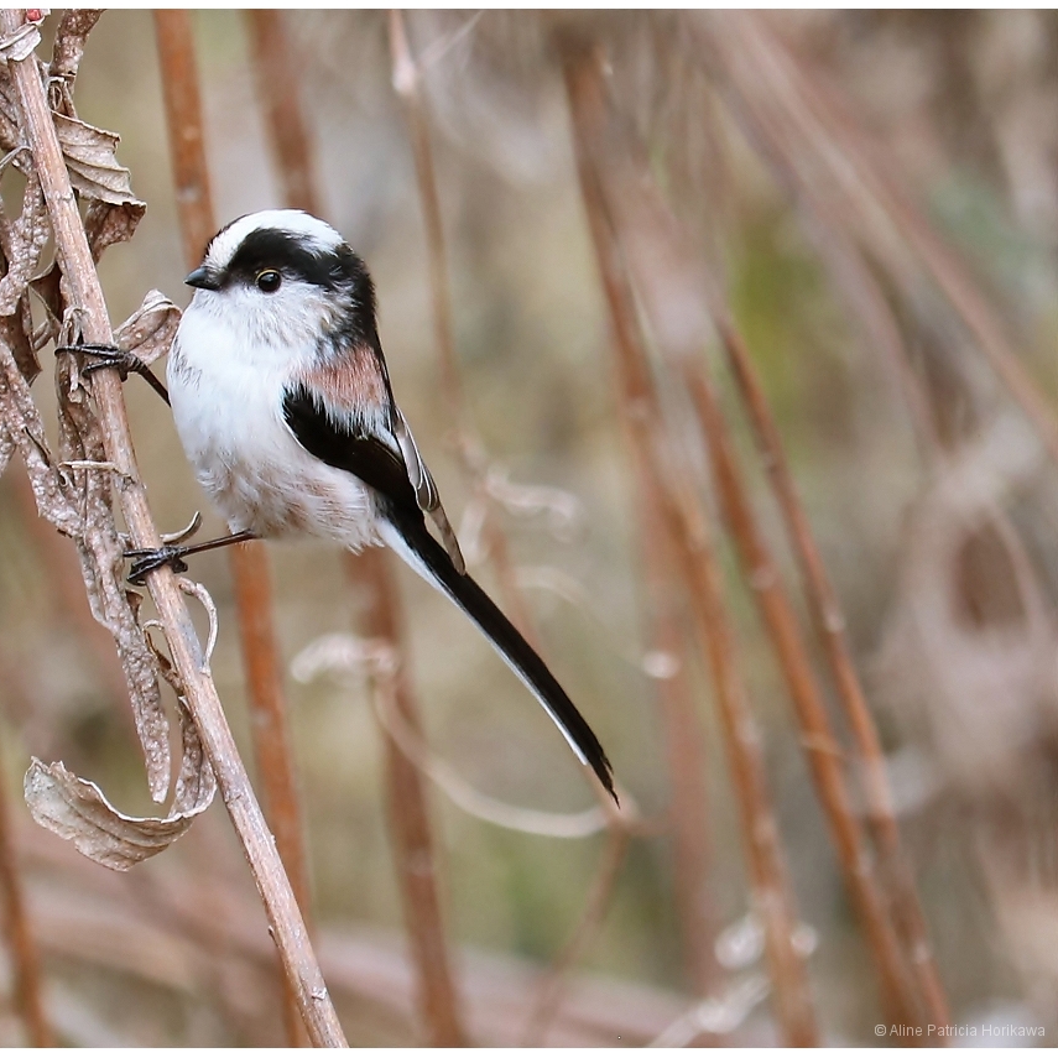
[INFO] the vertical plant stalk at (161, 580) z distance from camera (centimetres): 32.1
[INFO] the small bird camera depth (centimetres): 38.3
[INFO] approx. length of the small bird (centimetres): 13.7
